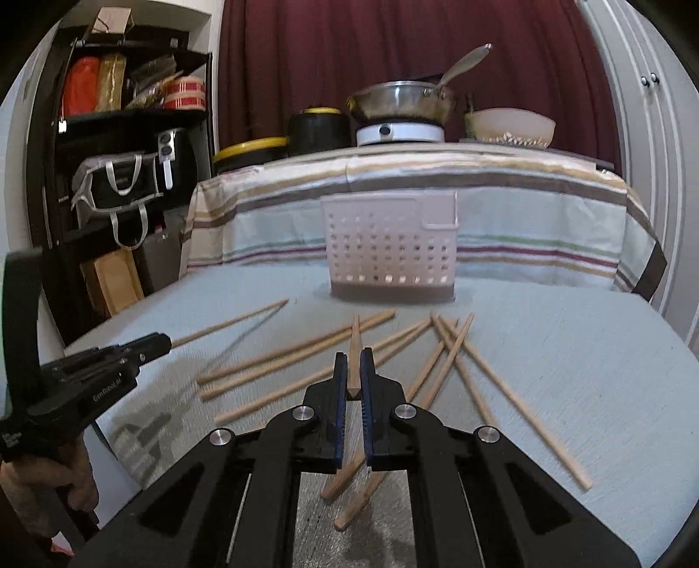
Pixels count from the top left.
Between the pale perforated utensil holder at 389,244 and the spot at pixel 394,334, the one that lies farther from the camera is the pale perforated utensil holder at 389,244.
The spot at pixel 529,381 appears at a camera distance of 19.2 cm.
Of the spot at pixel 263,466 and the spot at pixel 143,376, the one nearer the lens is the spot at pixel 263,466.
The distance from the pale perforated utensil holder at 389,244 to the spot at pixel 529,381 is 23.4 cm.
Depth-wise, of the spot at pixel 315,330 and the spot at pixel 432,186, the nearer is the spot at pixel 315,330.
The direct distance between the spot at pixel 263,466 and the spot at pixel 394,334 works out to 25.1 cm.
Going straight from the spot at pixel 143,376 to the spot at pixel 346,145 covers 79.6 cm.
